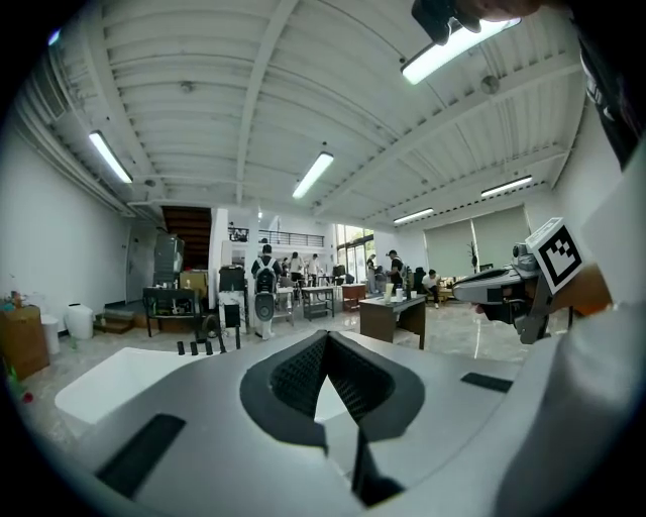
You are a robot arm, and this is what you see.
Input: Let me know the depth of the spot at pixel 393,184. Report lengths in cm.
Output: 299 cm
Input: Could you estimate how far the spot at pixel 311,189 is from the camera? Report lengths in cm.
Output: 316 cm
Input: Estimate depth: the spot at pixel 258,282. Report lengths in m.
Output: 2.36 m
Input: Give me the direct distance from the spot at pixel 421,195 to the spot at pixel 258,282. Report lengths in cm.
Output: 420 cm
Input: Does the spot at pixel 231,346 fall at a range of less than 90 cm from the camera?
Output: no
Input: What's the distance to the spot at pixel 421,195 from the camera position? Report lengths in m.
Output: 3.39 m
